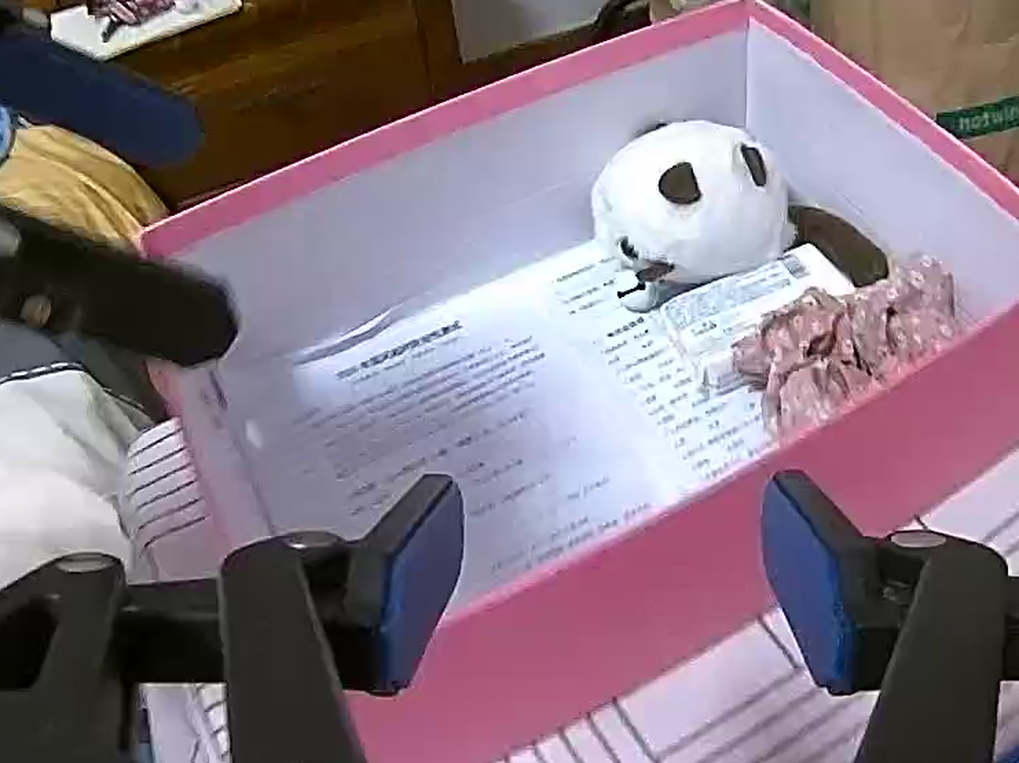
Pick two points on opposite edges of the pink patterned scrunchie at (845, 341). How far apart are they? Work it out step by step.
Actual span ~ 8.5 cm
Opposite edges: (760, 390), (953, 281)
Span in pixels = sqrt((953 - 760)**2 + (390 - 281)**2) = 222 px
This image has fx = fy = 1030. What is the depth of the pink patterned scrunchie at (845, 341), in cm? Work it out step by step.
Distance = focal length * actual span / span in pixels = 1030 * 8.5 / 222 = 39.4 cm
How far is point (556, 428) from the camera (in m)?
0.41
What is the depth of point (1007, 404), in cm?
34.7
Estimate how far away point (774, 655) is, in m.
0.33
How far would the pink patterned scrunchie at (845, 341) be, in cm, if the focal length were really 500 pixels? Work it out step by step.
Distance = focal length * actual span / span in pixels = 500 * 8.5 / 222 = 19.1 cm
